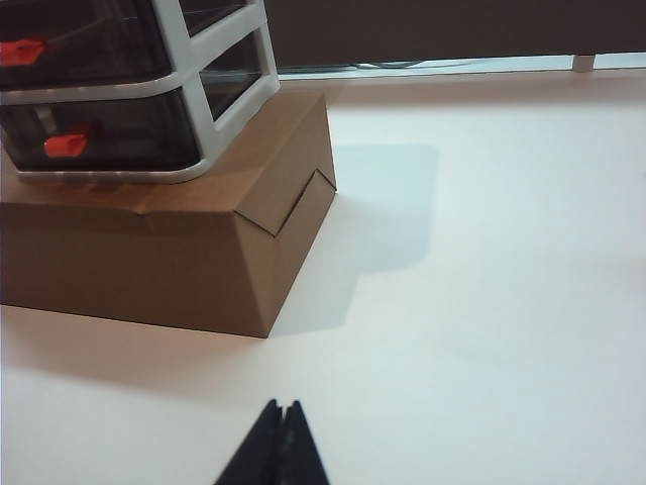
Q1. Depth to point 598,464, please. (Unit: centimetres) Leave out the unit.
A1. 20.0

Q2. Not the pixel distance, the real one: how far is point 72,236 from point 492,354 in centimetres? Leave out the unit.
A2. 25.0

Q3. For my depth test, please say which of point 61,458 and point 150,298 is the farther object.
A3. point 150,298

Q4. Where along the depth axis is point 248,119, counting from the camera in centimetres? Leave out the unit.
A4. 32.5

